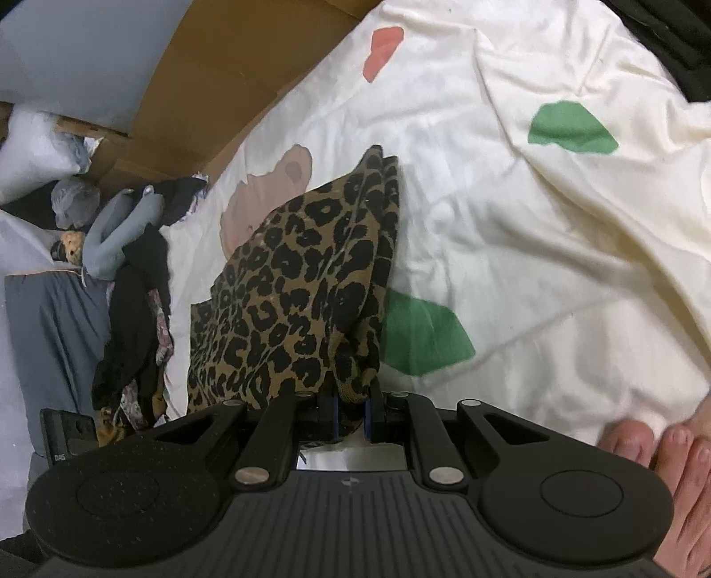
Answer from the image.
What distance separates point (375,408) from the camera, in meters? Use a full sentence. From the viewpoint of this photo, point (375,408) is 0.095 metres away.
What's the z-distance of point (147,375) from the camera, in meters? Tell me briefly. Point (147,375) appears at a camera distance of 0.549 metres.
What's the z-distance of point (149,118) from the camera, in meters? Tell me briefly. The picture puts point (149,118) at a depth of 0.504 metres.
